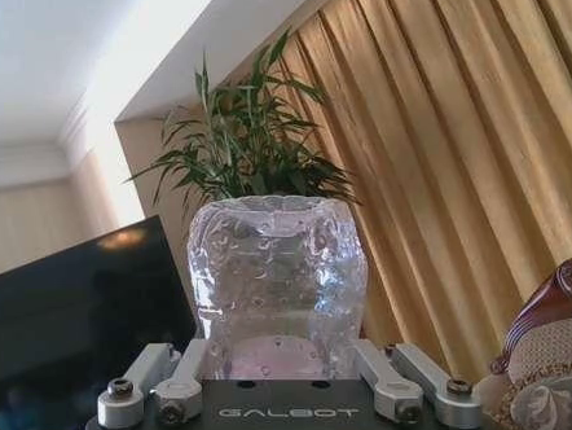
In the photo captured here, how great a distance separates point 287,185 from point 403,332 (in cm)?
106.3

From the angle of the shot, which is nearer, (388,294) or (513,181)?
(513,181)

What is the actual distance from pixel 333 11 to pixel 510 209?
1.293 metres

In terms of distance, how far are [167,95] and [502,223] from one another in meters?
1.788

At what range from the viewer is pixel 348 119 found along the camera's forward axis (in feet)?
8.649

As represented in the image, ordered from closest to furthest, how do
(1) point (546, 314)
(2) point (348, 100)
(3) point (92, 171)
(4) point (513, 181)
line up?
(1) point (546, 314) < (4) point (513, 181) < (2) point (348, 100) < (3) point (92, 171)

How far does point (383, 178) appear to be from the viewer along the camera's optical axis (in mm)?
2554

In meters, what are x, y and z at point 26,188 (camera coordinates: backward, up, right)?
(-3.246, 0.178, -1.730)

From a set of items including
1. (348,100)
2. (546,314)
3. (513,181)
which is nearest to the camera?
(546,314)

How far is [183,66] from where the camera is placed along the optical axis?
2480mm

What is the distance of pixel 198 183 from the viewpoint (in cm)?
226.0

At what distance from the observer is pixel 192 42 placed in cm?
228.3

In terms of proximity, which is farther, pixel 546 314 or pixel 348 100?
pixel 348 100

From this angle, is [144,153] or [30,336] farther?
[144,153]

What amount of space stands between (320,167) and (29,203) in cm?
215.1

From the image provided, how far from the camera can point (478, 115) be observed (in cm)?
218.6

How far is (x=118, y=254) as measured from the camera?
2.450m

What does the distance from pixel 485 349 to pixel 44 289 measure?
6.879 ft

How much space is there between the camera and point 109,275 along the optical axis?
2.426 metres

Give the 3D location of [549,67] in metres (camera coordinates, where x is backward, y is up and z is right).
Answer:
(-1.956, 0.547, 0.976)

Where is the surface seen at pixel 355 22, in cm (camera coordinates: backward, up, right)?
(-250.8, 94.0, 33.5)

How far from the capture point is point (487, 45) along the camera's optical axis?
2105mm

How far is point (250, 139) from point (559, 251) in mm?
1332
